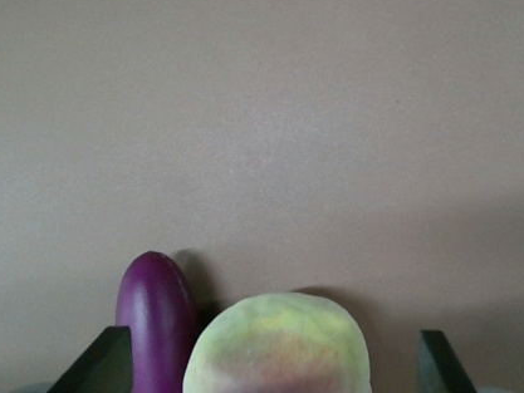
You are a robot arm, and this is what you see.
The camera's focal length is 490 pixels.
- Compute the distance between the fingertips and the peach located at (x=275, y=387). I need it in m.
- 0.017 m.
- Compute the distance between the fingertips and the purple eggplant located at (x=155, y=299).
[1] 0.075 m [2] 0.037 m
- [1] 0.075 m
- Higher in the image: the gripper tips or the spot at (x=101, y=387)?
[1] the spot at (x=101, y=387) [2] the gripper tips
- [2] the gripper tips
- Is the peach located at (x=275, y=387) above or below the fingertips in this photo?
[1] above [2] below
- [2] below
